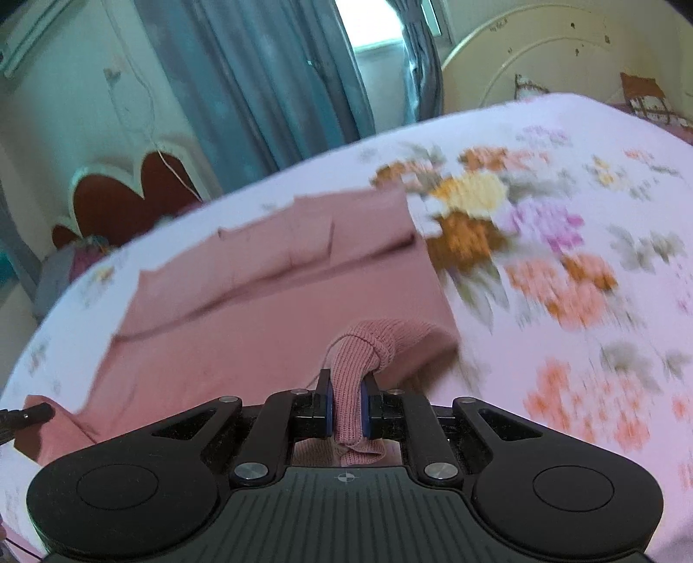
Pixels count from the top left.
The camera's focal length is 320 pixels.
Operator: Range to the floral bedsheet at pixel <563, 269>?
Robot: 273 millimeters
Operator: Point <441, 119> vs point <387, 77>, which is nearer the lens?
Robot: Point <441, 119>
Operator: Checking: how far is point <117, 163> from my camera right now?
Robot: 1435 millimeters
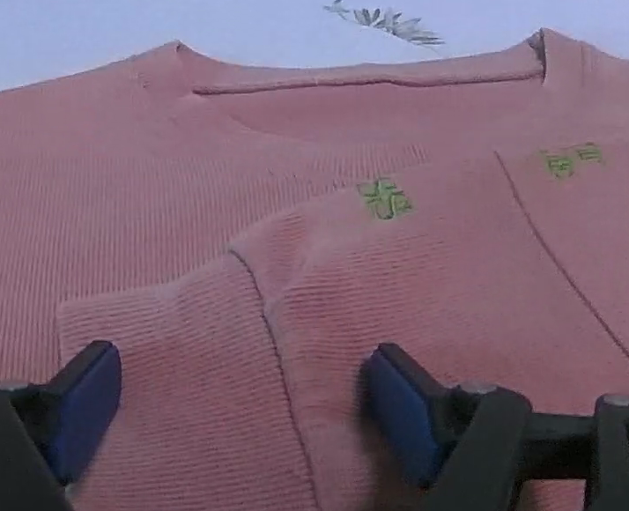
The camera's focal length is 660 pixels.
Operator: Range to point <10, 299>?
Robot: 161 millimeters
Operator: Point <284, 92> vs the small pink ribbed sweater at pixel <17, 226>, which is nearer the lens?
Robot: The small pink ribbed sweater at pixel <17, 226>
Operator: Checking: how far is point <414, 257> from my camera right now?
Robot: 180 millimeters
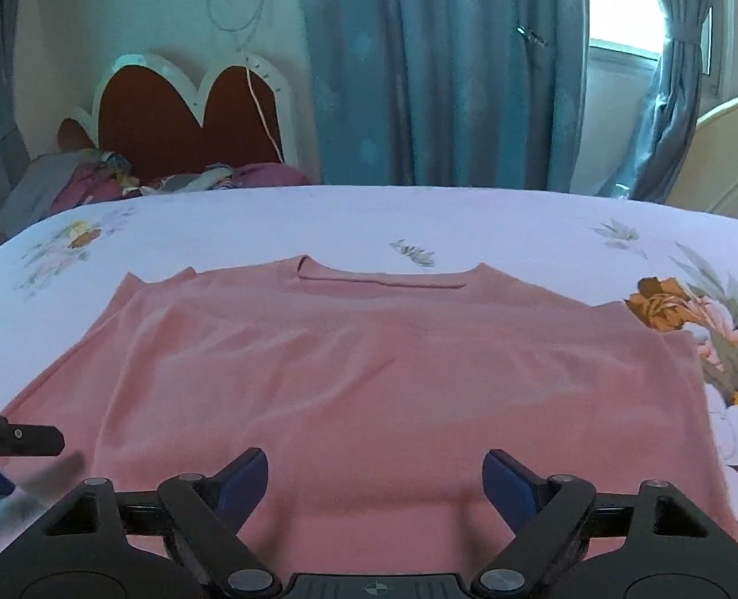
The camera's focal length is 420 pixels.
Operator: Range to the heart-shaped red headboard at pixel <192, 122>?
Robot: 1480 millimeters
Operator: The floral bedsheet at pixel <318, 214> vs the pink shirt at pixel <377, 380>, which is nearer the lens?
Robot: The pink shirt
Operator: Checking: how far is point <102, 103> from my camera right now?
Robot: 1514 millimeters
